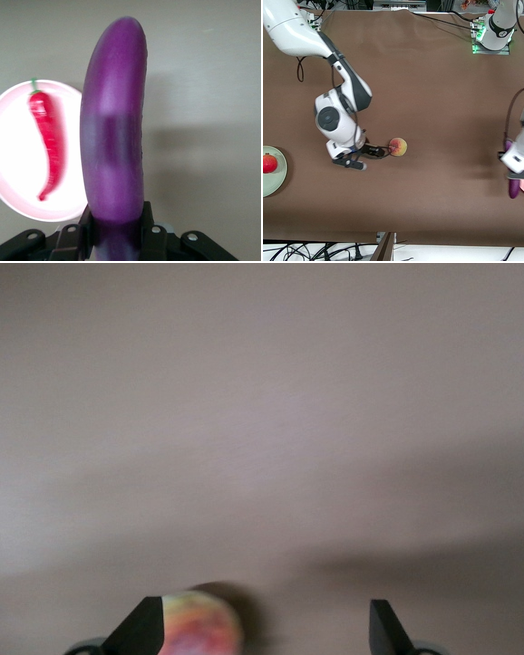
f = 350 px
To be in line with the peach near (196, 645), the fingertips should slide 4.9 cm left.
The picture puts the peach near (196, 645) at a depth of 22.0 cm.
